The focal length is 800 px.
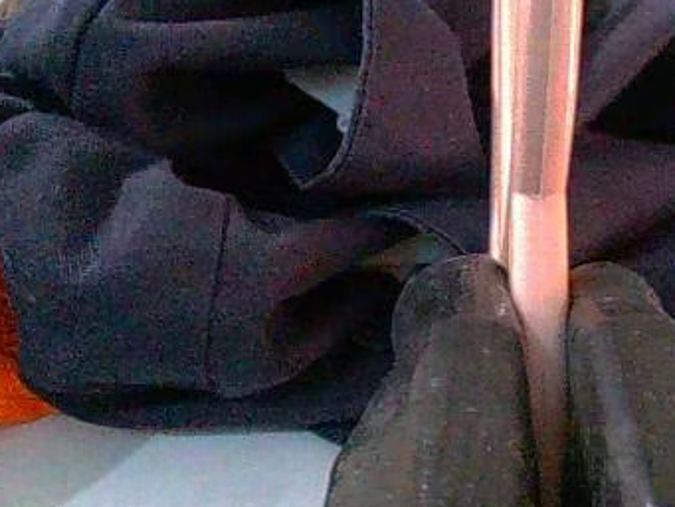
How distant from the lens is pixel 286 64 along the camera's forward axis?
18.4 cm

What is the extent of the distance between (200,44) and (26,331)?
7.0 centimetres

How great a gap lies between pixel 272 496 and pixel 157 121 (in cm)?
8.5

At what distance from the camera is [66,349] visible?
0.175 metres

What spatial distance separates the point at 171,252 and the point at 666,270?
0.119 metres

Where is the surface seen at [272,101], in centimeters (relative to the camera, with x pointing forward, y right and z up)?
(19.2, -1.5, 3.5)

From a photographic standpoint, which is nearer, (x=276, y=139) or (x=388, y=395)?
(x=388, y=395)

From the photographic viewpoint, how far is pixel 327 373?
18.4 cm

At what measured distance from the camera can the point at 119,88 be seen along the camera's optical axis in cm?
18.1

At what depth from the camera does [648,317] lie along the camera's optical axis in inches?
2.91

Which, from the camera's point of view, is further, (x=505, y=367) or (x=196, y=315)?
(x=196, y=315)

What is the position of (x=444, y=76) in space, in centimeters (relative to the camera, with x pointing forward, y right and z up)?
(17.6, 2.4, 3.9)

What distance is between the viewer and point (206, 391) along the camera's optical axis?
0.606 ft

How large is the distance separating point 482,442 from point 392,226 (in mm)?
117

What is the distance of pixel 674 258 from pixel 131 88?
13.7 centimetres

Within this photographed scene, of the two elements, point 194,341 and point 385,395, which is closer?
point 385,395

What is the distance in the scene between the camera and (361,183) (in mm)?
171

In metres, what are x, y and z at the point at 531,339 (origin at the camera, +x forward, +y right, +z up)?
(0.078, 0.019, -0.009)

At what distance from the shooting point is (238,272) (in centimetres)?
16.3

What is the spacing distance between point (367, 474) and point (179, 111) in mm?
139

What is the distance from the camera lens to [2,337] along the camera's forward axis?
0.205 metres
